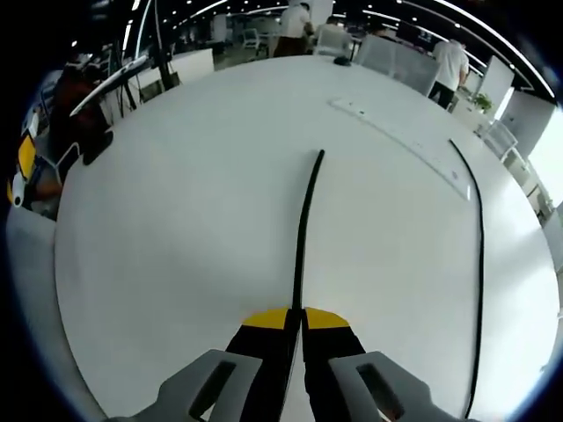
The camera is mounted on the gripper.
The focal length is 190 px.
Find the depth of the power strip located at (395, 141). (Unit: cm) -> Around 24.8 cm.
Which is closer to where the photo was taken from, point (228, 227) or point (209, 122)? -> Point (228, 227).
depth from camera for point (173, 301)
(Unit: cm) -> Around 11.9 cm.
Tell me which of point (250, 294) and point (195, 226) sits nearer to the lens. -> Point (250, 294).
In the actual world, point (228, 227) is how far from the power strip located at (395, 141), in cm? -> Around 27.7 cm.
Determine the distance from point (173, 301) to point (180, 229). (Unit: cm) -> Around 6.5 cm.
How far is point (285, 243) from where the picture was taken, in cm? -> Around 15.1 cm.
